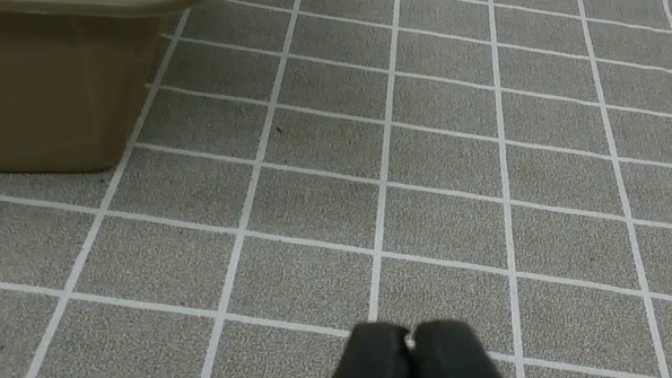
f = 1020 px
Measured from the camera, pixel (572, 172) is 16.7 in away.
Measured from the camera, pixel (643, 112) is 18.5 in away.
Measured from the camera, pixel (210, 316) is 13.2 in away.
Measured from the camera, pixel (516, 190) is 16.1 in away.
